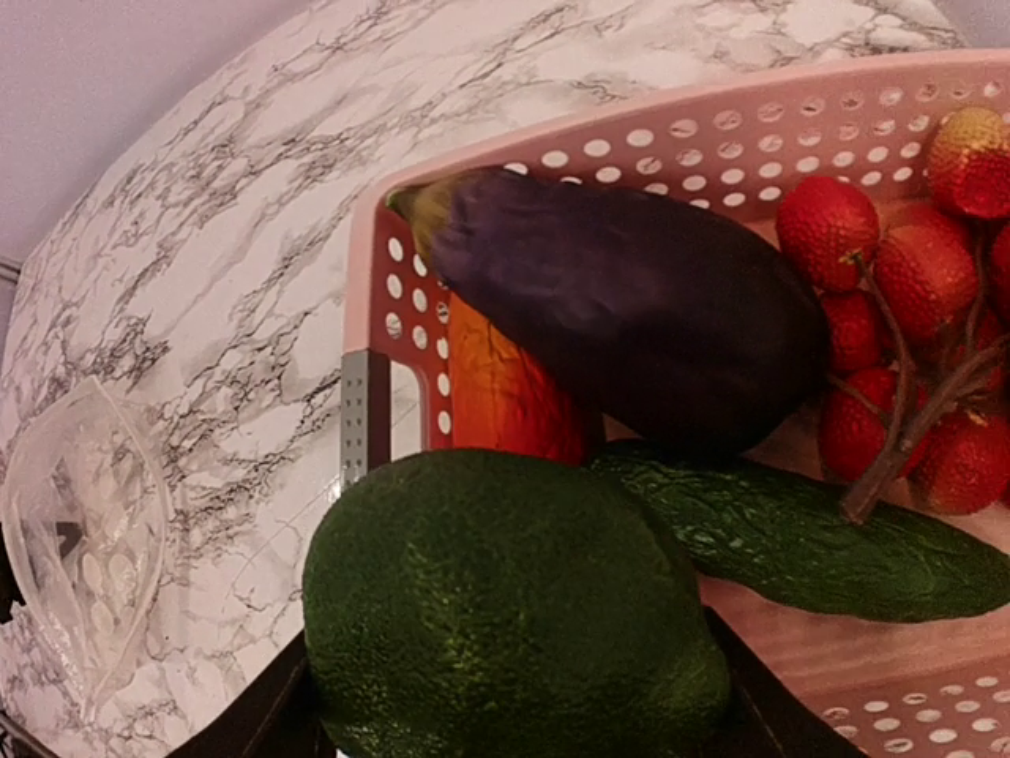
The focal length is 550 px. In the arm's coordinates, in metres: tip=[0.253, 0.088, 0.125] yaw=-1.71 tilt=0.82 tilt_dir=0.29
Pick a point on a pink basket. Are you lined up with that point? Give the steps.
Pink basket: pixel (920, 690)
Going straight down, the gripper lands at: (498, 651)
Offset right in the picture ≈ 0.117 m
Offset up in the picture ≈ -0.050 m
Picture right, in the arm's axes = (cos(yaw), sin(yaw)) = (cos(-1.71), sin(-1.71)) = (-0.139, -0.990)
Picture up, in the arm's axes = (-sin(yaw), cos(yaw)) = (0.990, -0.139)
Move = offset right × picture right + offset up × picture up = 0.117 × (-0.139, -0.990) + (-0.050) × (0.990, -0.139) = (-0.066, -0.109) m
Goal = tip + move = (0.253, 0.088) + (-0.066, -0.109) = (0.187, -0.021) m
Distance to move = √((-0.066)² + (-0.109)²) = 0.127 m
Lined up (within 0.02 m)? 0.127 ≥ 0.02, so no
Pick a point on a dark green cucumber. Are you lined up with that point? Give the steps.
Dark green cucumber: pixel (759, 528)
Going straight down, the gripper lands at: (498, 651)
Offset right in the picture ≈ 0.053 m
Offset up in the picture ≈ 0.019 m
Picture right, in the arm's axes = (cos(yaw), sin(yaw)) = (cos(-1.71), sin(-1.71)) = (-0.139, -0.990)
Picture up, in the arm's axes = (-sin(yaw), cos(yaw)) = (0.990, -0.139)
Move = offset right × picture right + offset up × picture up = 0.053 × (-0.139, -0.990) + 0.019 × (0.990, -0.139) = (0.011, -0.055) m
Goal = tip + move = (0.253, 0.088) + (0.011, -0.055) = (0.264, 0.033) m
Distance to move = √(0.011² + (-0.055)²) = 0.056 m
Lined up (within 0.02 m)? 0.056 ≥ 0.02, so no
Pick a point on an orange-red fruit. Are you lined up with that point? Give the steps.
Orange-red fruit: pixel (826, 221)
Going straight down, the gripper lands at: (498, 651)
Offset right in the picture ≈ 0.087 m
Offset up in the picture ≈ 0.107 m
Picture right, in the arm's axes = (cos(yaw), sin(yaw)) = (cos(-1.71), sin(-1.71)) = (-0.139, -0.990)
Picture up, in the arm's axes = (-sin(yaw), cos(yaw)) = (0.990, -0.139)
Move = offset right × picture right + offset up × picture up = 0.087 × (-0.139, -0.990) + 0.107 × (0.990, -0.139) = (0.094, -0.101) m
Goal = tip + move = (0.253, 0.088) + (0.094, -0.101) = (0.347, -0.013) m
Distance to move = √(0.094² + (-0.101)²) = 0.138 m
Lined up (within 0.02 m)? 0.138 ≥ 0.02, so no
